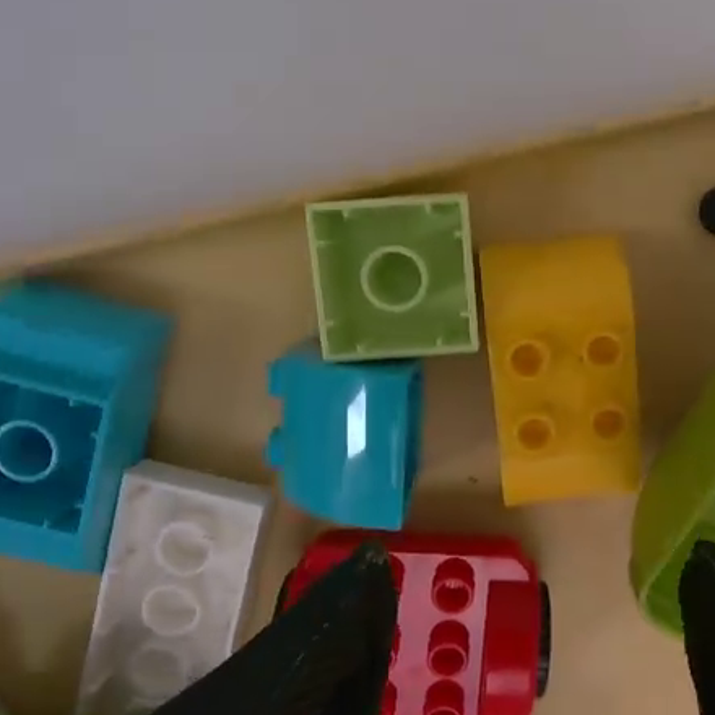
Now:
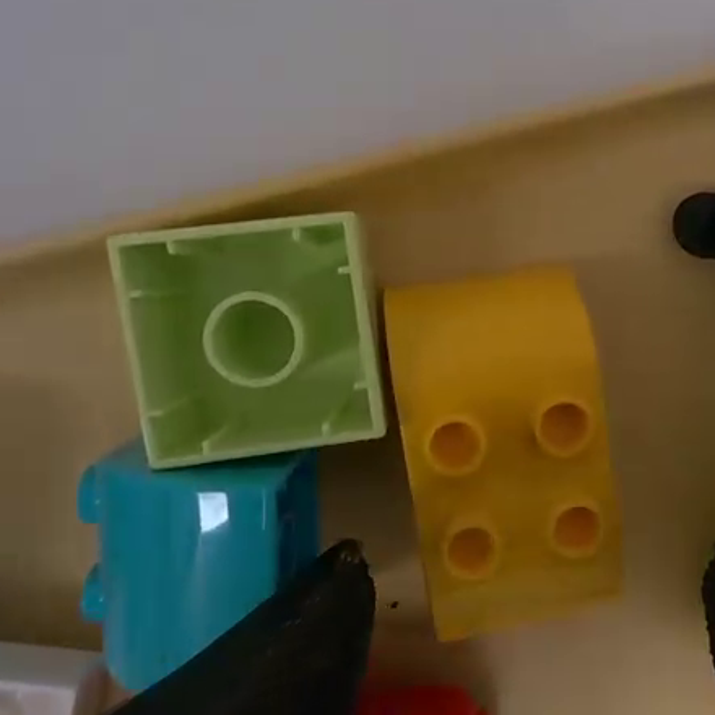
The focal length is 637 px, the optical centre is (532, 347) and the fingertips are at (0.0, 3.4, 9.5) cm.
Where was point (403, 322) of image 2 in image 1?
[494, 273]
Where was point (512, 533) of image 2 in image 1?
[563, 425]
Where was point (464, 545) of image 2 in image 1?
[529, 431]
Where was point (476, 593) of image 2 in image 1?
[536, 468]
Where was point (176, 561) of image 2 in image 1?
[336, 425]
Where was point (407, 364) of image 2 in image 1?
[496, 301]
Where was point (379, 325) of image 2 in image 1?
[475, 273]
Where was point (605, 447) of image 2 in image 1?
[631, 370]
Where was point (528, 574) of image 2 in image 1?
[573, 455]
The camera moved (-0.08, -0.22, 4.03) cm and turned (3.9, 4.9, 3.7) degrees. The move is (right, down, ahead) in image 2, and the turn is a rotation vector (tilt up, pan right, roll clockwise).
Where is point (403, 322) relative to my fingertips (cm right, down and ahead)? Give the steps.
Same point in image 1: (494, 273)
Lens distortion: small
Without the rotation = (494, 273) rotated by (-3.9, -4.9, -3.7) degrees = (436, 321)
Disparity in x = 436 − 403 = 33 px
Pixels from centre = 436 − 532 = -96 px
Depth = (focal length × move right − pixels from centre × move ahead) / disparity = (637 × (-0.08) − (-96) × 4.03) / 33 = (-50.96 − (-386.88)) / 33 = 335.92 / 33 = 10.2 cm
Right of the camera = (x − centre x) × depth / focal length = (403 − 532) × 10.2 / 637 = -2.1 cm
Down from the camera = (y − centre y) × depth / focal length = (322 − 347) × 10.2 / 637 = -0.4 cm
Offset = (right, down, depth) − fingertips = (-2.1, -0.4, 10.2) − (0.0, 3.4, 9.5) = (-2.1, -3.8, 0.7) cm
Between the fingers? no
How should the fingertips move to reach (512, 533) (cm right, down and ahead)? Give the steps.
Same point in image 1: (563, 425)
Lens distortion: small
Without the rotation = (563, 425) rotated by (-3.9, -4.9, -3.7) degrees = (515, 469)
Disparity in y = 469 − 533 = -64 px
Pixels from centre = 469 − 347 = 122 px
Depth = (focal length × move down − pixels from centre × move ahead) / disparity = (637 × (-0.22) − 122 × 4.03) / (-64) = (-140.14 − 491.66) / (-64) = -631.8 / (-64) = 9.9 cm
Right of the camera = (x − centre x) × depth / focal length = (512 − 532) × 9.9 / 637 = -0.3 cm
Down from the camera = (y − centre y) × depth / focal length = (533 − 347) × 9.9 / 637 = 2.9 cm
Offset = (right, down, depth) − fingertips = (-0.3, 2.9, 9.9) − (0.0, 3.4, 9.5) = (-0.3, -0.5, 0.4) cm
Between the fingers? maybe
